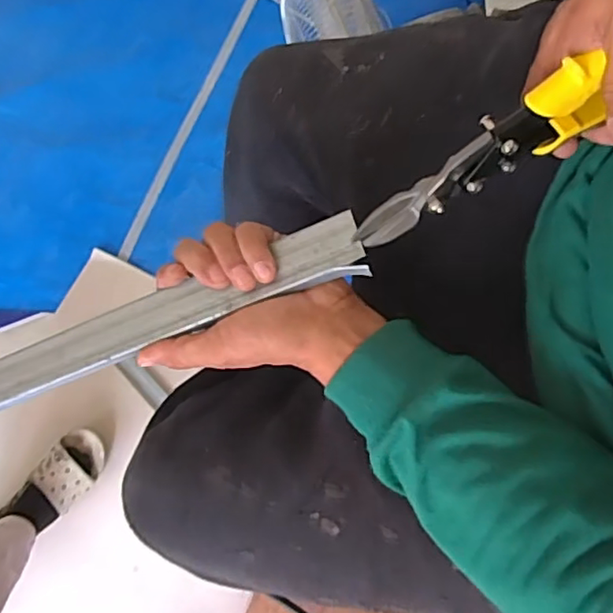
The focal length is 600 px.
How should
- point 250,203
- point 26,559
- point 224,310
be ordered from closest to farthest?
point 224,310, point 250,203, point 26,559

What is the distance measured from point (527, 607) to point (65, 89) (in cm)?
139.6

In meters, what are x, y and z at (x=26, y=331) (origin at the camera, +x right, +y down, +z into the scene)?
(-0.570, 0.046, 1.196)

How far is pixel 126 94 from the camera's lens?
4.428 ft

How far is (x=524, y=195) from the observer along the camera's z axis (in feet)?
1.416

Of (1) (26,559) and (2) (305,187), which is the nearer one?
(2) (305,187)

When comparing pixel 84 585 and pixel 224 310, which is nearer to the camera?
pixel 224 310

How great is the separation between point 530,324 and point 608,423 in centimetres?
7.5

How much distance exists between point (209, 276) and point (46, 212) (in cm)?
102.6

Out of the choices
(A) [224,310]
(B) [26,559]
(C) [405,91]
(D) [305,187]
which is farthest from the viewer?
(B) [26,559]

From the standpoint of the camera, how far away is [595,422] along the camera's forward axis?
15.03 inches

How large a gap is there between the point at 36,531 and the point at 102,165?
0.756m

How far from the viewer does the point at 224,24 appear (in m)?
1.390

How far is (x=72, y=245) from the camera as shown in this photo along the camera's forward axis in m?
1.271

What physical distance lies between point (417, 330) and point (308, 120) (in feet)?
0.746

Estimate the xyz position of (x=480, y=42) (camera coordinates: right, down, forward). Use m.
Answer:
(0.145, -0.222, 0.486)

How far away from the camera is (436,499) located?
37.1 cm

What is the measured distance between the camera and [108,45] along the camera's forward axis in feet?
4.471

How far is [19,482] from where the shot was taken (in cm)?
111.6

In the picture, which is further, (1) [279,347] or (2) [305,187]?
(2) [305,187]

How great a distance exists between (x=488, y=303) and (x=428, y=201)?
0.325 ft

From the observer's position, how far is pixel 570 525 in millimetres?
340

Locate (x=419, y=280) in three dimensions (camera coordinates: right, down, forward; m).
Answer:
(0.080, -0.021, 0.433)
